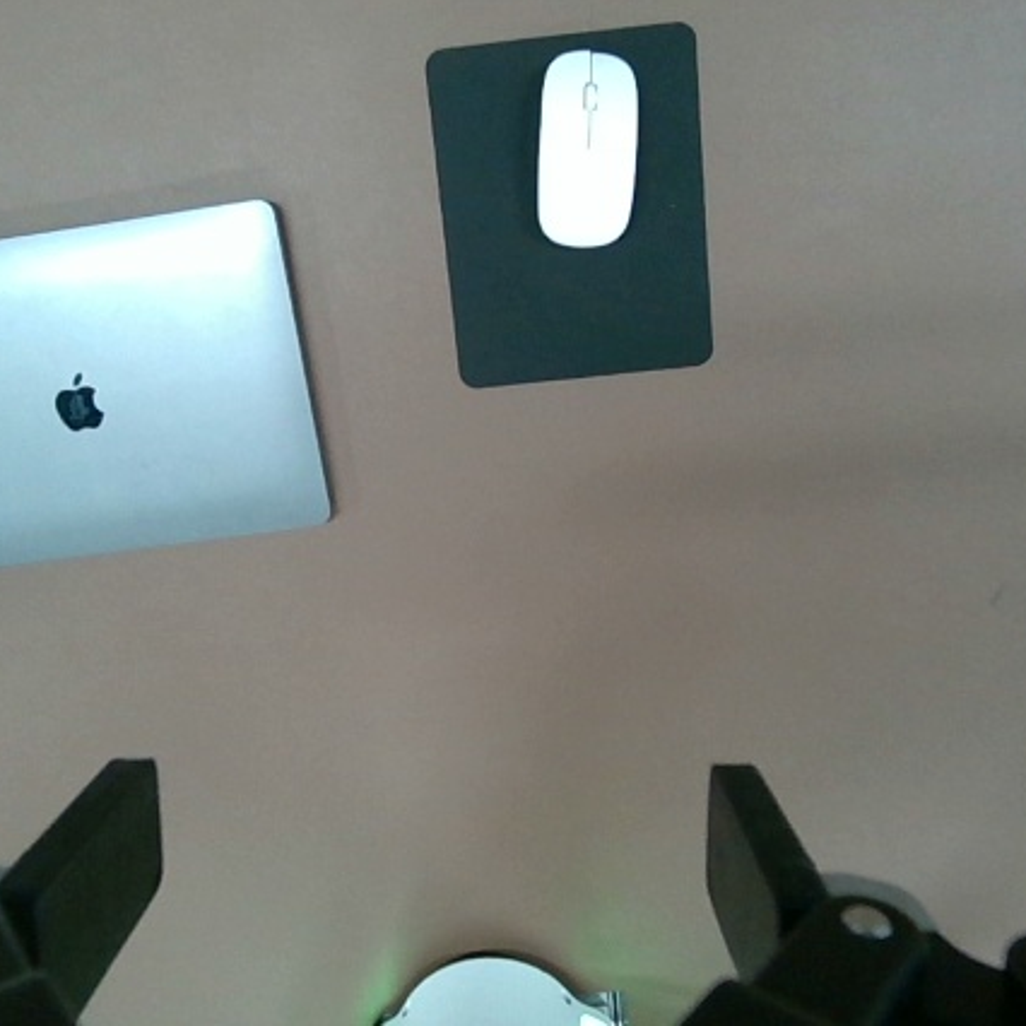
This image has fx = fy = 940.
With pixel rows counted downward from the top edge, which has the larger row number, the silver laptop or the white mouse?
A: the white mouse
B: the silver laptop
B
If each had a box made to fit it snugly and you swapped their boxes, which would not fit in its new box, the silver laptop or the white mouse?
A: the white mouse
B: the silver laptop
B
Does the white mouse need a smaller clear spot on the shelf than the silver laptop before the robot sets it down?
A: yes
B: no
A
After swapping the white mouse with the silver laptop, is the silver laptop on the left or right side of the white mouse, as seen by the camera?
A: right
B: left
A
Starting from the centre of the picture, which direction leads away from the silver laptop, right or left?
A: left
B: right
B
